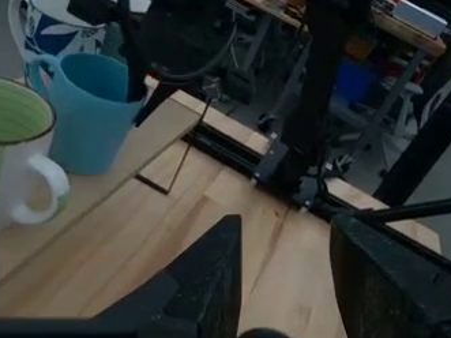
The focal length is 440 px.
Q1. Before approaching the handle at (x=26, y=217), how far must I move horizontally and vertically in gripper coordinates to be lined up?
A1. 7.1 inches to the left, then 3.8 inches down

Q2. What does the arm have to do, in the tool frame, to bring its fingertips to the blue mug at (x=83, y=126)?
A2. 6.6 inches to the left, then 2.1 inches down, then 11.8 inches forward

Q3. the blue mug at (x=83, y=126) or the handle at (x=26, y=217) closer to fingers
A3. the handle

